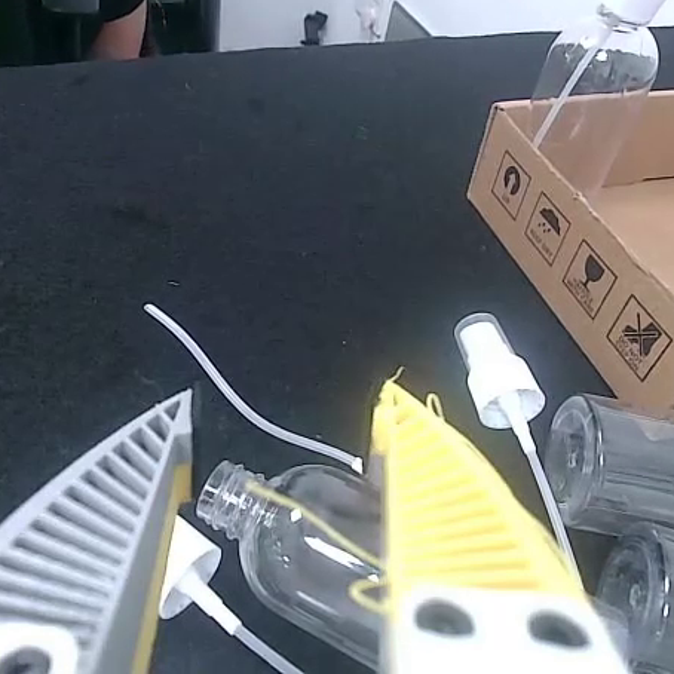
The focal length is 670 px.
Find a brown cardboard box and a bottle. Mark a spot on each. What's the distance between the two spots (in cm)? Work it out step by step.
Brown cardboard box: at (659, 227), depth ≈ 34.7 cm
Bottle: at (597, 76), depth ≈ 28.7 cm
Difference across the image ≈ 8.3 cm
Depth difference = 34.7 − 28.7 = 6.0 cm
Straight-line distance = √(difference across the image² + depth difference²) = √(8.3² + 6.0²) = 10.2 cm
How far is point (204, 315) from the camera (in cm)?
28.6
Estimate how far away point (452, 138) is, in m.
0.402
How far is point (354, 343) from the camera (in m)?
0.281
